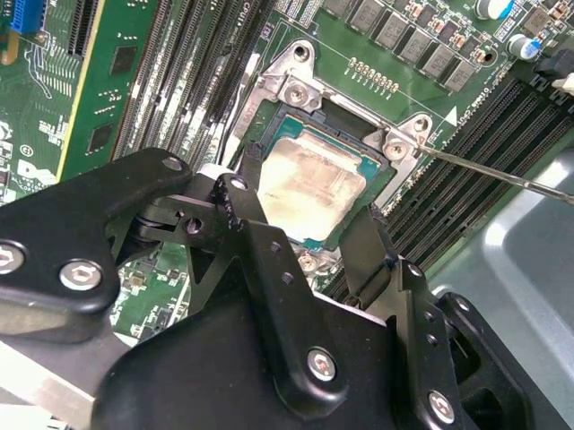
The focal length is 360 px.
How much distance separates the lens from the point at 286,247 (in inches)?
3.50

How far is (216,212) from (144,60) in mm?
64

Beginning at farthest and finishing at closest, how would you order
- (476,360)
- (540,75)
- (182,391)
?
(540,75) > (476,360) > (182,391)

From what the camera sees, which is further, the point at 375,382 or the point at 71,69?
the point at 71,69

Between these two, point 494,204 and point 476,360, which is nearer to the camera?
point 476,360

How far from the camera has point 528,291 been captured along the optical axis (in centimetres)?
14.5

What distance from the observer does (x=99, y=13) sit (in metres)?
0.09

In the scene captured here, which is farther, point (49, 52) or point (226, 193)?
point (49, 52)

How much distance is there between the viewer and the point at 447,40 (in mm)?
125

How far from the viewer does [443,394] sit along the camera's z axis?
0.229 feet

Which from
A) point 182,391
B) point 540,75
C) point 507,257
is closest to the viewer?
point 182,391

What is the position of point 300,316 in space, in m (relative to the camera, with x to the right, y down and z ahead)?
(0.003, 0.020, 0.070)

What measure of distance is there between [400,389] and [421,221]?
0.11m

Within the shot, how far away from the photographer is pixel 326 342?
0.221 feet

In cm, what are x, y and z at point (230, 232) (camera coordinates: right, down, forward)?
(-1.5, 0.5, 9.7)

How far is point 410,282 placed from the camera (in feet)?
0.36

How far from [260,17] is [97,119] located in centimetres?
6.5

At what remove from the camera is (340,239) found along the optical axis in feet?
0.51

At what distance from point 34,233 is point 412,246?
158 mm

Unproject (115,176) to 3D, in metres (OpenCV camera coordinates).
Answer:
(-0.042, -0.009, 0.087)

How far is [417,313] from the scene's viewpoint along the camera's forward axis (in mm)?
92

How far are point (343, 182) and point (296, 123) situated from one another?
1.25 inches

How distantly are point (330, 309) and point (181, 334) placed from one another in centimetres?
3.8
